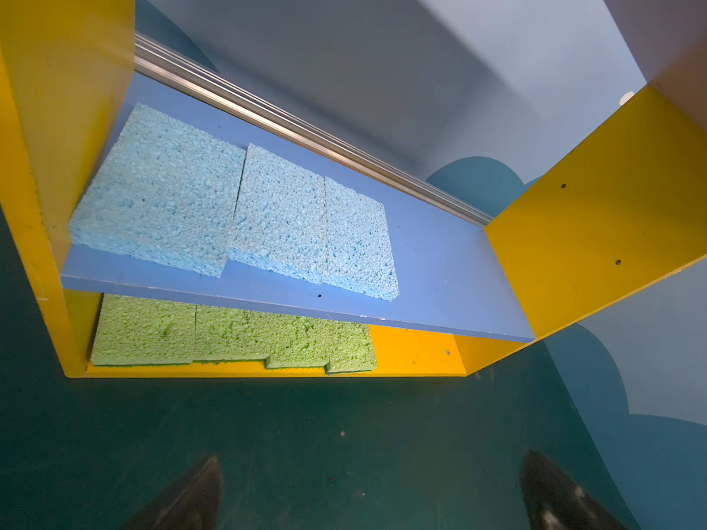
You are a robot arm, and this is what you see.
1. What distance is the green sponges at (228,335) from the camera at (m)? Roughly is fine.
Roughly 0.30 m
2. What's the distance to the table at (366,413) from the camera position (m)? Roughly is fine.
Roughly 0.36 m
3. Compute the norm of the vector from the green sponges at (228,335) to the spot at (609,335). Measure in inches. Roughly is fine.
Roughly 32 in
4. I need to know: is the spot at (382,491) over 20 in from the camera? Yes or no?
No
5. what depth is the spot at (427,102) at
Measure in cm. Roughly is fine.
Roughly 53 cm
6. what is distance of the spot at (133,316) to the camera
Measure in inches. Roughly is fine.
Roughly 10 in
